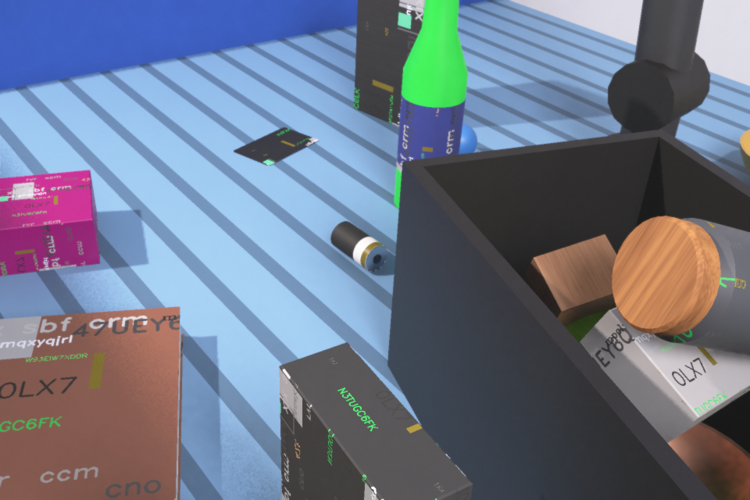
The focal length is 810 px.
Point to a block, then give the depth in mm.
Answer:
(574,279), 473 mm

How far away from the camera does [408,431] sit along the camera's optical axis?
12.98 inches

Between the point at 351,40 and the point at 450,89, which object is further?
the point at 351,40

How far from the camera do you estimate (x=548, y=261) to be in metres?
0.477

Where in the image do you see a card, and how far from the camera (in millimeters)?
(276, 146), 910 millimeters

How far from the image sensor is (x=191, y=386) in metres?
0.578

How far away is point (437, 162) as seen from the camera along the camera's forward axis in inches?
20.33

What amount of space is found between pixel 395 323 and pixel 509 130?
0.475 meters

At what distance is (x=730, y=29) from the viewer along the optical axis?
3.765ft

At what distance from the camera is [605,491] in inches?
13.70

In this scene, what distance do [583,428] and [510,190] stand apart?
0.224m

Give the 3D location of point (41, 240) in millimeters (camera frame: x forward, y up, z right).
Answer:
(672, 8, -277)

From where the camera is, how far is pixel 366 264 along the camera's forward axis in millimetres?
700

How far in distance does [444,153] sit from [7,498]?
46.9 centimetres

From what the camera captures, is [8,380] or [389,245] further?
[389,245]

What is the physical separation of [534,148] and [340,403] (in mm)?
268

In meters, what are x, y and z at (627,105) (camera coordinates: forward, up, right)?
(0.822, 0.146, 0.256)

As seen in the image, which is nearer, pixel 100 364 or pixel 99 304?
pixel 100 364

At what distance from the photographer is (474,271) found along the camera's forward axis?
439mm
